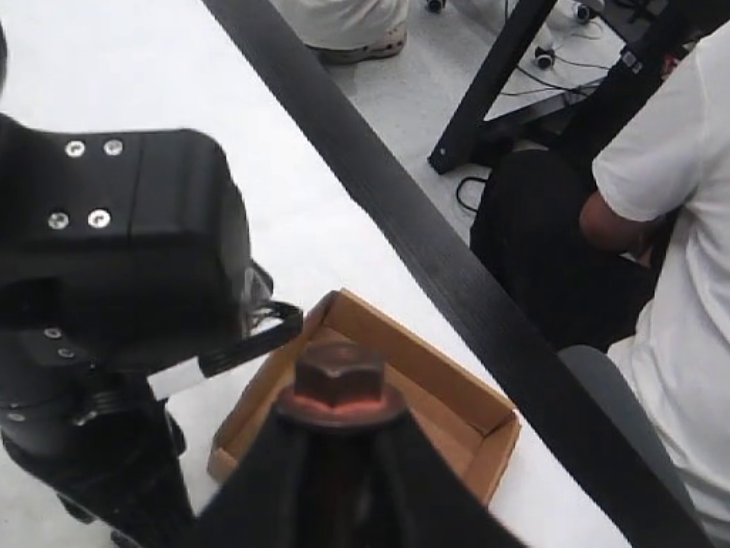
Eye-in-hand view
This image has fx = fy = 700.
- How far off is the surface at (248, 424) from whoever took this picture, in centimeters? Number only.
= 46.0
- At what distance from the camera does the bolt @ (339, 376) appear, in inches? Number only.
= 4.1
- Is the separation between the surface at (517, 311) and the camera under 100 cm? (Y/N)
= Y
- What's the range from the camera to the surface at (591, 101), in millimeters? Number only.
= 1647
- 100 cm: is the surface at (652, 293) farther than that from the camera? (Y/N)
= N
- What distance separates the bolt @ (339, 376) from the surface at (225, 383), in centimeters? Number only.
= 39.0
